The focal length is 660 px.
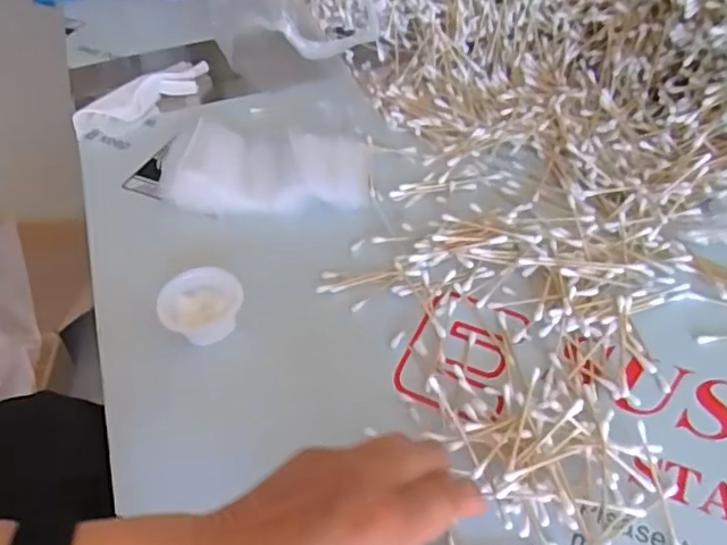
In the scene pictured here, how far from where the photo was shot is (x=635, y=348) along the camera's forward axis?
425 mm

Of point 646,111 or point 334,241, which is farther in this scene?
point 646,111

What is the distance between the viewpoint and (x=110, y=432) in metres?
0.433

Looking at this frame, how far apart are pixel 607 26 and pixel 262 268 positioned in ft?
1.241

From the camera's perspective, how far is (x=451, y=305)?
0.455 metres

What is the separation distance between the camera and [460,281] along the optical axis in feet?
1.520

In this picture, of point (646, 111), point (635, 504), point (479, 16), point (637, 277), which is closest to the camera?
point (635, 504)

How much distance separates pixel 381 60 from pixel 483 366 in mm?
361

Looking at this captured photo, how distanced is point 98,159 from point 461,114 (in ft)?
1.047

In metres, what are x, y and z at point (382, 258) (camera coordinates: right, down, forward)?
(0.014, -0.010, 0.480)

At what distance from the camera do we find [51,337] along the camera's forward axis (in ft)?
3.034

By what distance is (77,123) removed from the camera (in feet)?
1.940

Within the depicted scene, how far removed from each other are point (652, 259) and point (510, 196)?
11.6cm

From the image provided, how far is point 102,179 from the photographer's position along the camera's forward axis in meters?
0.559

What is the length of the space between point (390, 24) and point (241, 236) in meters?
0.267

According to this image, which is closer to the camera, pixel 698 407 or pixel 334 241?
pixel 698 407

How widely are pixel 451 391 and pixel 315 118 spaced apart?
0.964 feet

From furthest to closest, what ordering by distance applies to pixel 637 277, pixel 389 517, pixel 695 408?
pixel 637 277
pixel 695 408
pixel 389 517

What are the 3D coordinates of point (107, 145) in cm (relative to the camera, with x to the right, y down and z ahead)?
(-23.3, -11.5, 60.0)

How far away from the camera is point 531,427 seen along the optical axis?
375 millimetres

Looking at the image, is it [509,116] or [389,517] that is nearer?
[389,517]

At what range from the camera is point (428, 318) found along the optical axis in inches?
17.62

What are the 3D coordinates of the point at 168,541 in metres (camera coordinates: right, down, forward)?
(-0.080, 0.111, 0.273)
